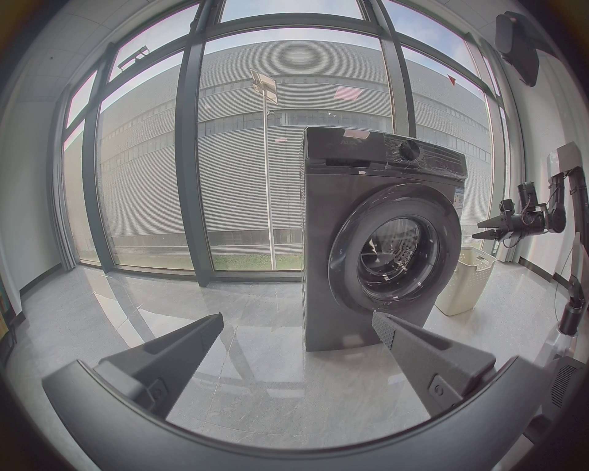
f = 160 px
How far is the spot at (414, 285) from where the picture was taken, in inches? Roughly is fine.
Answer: 20 inches
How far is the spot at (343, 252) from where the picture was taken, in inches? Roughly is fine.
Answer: 17 inches
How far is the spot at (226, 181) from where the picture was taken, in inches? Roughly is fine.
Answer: 40 inches
